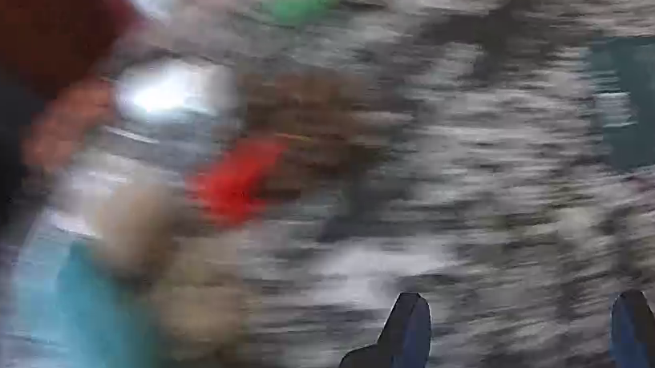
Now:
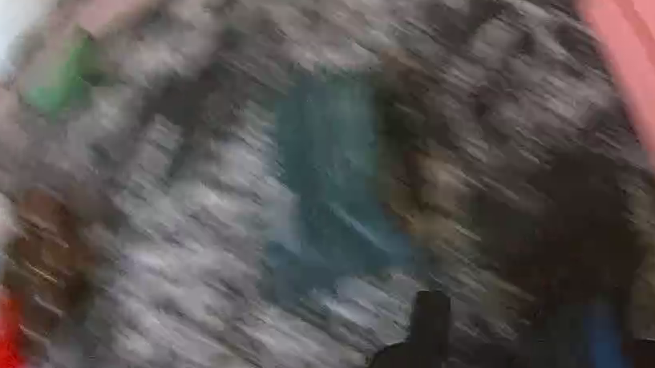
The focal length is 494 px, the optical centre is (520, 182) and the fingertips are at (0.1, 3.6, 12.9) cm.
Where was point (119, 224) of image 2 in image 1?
[414, 109]
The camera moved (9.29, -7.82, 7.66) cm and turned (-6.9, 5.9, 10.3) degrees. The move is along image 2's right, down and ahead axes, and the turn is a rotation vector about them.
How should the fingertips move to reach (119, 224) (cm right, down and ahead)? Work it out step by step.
Same point in image 1: (414, 109)
Lens distortion: too large to triangulate
Depth by eye ≈ 17.4 cm
Right of the camera ≈ -18.8 cm
Down from the camera ≈ 1.9 cm
From the fingertips = (right, down, depth) - fingertips = (-18.8, 1.9, 17.4) - (0.1, 3.6, 12.9) = (-18.9, -1.7, 4.5) cm
Would closing now pinch that exact spot? no
